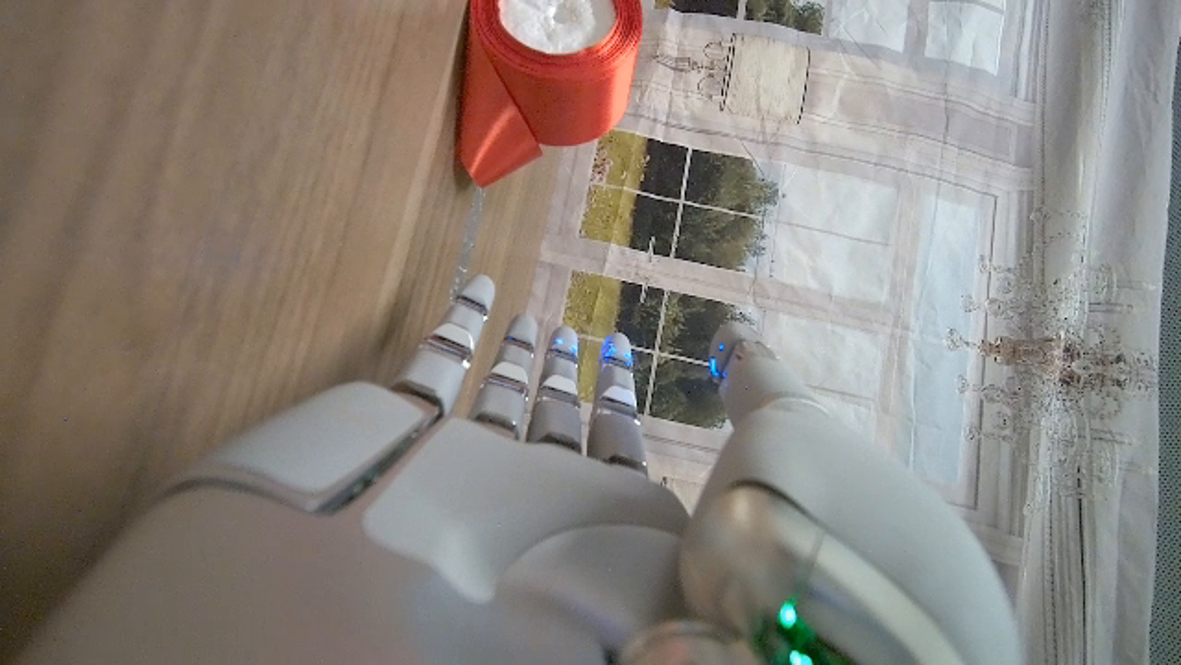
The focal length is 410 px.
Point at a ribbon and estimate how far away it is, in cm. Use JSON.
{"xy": [543, 98], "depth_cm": 20.3}
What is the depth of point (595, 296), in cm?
53.4
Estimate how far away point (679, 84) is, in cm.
57.6
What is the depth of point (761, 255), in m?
0.547
